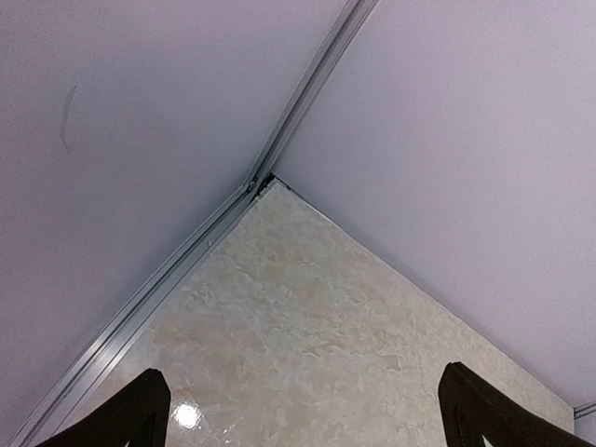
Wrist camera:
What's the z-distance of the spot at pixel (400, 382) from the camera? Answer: 464mm
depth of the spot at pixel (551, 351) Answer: 577mm
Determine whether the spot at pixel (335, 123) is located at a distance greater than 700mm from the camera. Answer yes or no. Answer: no
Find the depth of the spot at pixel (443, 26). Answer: 369mm
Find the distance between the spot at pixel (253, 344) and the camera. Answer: 406mm
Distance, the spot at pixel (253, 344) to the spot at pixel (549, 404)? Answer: 828mm
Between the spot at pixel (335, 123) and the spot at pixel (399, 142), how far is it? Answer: 110mm
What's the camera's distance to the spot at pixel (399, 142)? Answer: 499mm
